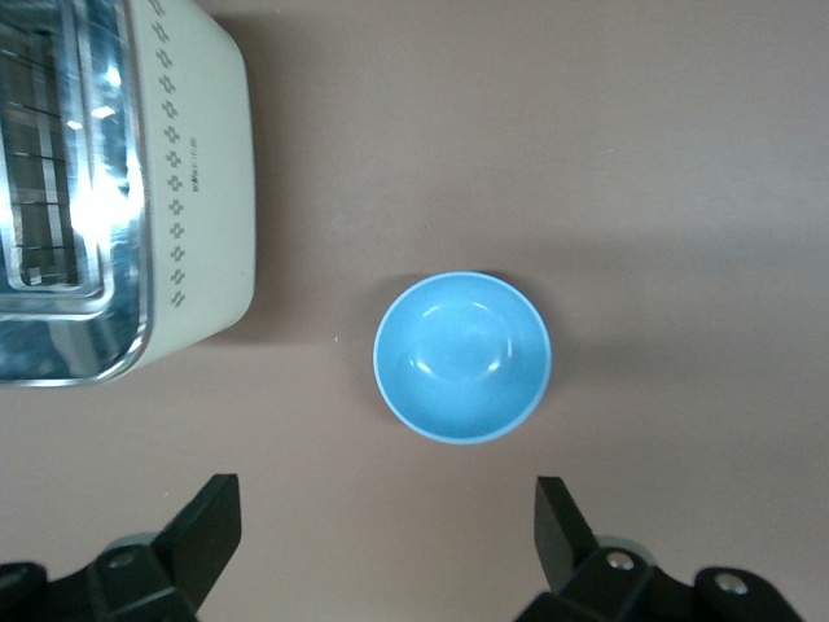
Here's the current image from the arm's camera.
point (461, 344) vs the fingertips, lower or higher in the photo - higher
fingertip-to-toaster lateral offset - 13.9 centimeters left
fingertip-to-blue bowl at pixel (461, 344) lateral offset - 4.6 centimeters right
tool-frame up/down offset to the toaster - 11.5 centimeters up
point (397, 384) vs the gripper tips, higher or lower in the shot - higher
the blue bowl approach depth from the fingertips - 25.9 centimeters
